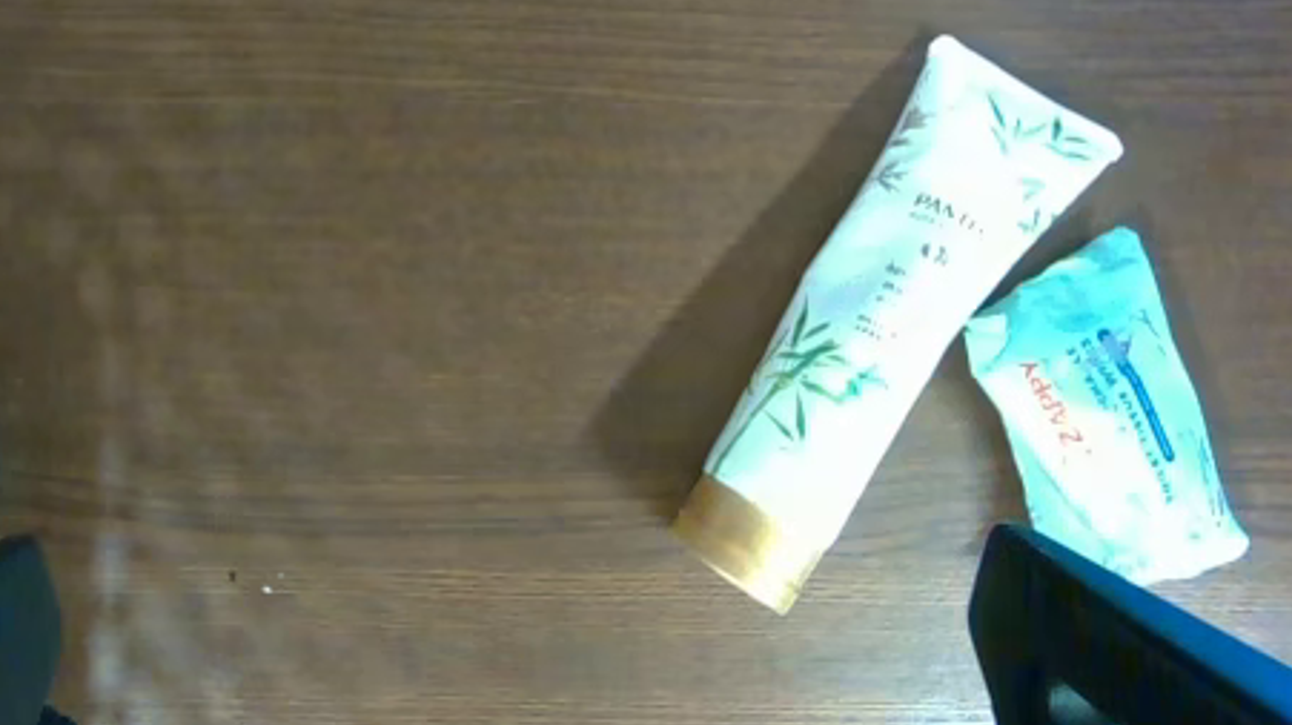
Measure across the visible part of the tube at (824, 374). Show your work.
Real span ≈ 21.0 cm
Edges: (695, 552), (1033, 89)
Apparent span = √((1033 - 695)² + (552 - 89)²) = 573 px
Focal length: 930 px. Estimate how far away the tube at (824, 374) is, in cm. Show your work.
Distance = focal length × real span / apparent span = 930 × 21.0 / 573 = 34.1 cm
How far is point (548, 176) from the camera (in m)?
0.355
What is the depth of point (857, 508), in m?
0.352
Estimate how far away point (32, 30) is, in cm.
35.5
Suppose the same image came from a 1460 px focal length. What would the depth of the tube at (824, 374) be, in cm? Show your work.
Distance = focal length × real span / apparent span = 1460 × 21.0 / 573 = 53.5 cm
